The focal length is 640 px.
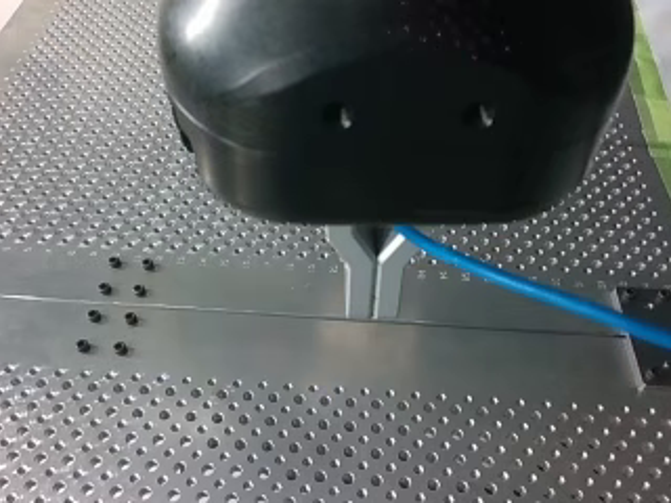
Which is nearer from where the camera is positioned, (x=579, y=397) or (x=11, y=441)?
(x=11, y=441)

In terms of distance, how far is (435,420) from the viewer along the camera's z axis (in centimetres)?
47.9

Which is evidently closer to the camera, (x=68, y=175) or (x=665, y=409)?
(x=665, y=409)

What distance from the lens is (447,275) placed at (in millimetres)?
577

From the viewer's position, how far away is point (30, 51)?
0.801 m

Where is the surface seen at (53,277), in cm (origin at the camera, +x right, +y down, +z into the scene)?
(-24.9, 2.3, 56.1)

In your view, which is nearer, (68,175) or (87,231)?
(87,231)

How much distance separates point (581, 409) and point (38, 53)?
2.417 ft

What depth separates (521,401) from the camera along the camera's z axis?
49.4cm

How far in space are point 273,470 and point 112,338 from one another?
17.8cm

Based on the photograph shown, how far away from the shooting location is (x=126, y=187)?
25.27 inches

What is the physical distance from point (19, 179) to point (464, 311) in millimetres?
458

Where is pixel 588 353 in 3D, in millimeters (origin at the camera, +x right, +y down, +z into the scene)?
(207, 84, 525)

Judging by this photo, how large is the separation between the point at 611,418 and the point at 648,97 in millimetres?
450

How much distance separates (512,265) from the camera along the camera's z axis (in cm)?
58.7

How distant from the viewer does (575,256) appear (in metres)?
0.597

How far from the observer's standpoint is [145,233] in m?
0.600
